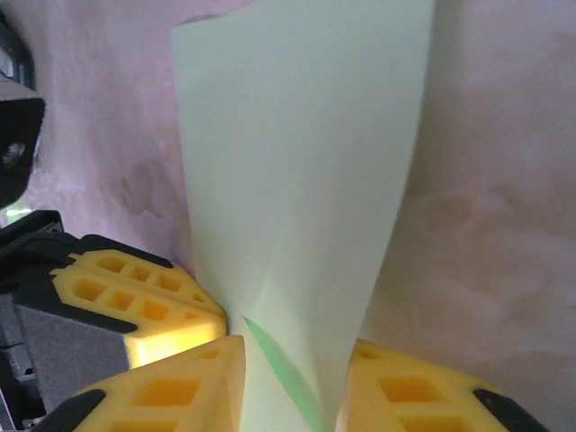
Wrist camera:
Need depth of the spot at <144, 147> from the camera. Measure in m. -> 0.17 m
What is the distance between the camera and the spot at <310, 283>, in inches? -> 4 in
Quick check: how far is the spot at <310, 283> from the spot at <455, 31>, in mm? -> 73 mm
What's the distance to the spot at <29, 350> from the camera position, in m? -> 0.11 m
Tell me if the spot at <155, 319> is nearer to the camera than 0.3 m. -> Yep
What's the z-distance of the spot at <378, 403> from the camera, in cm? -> 6 cm
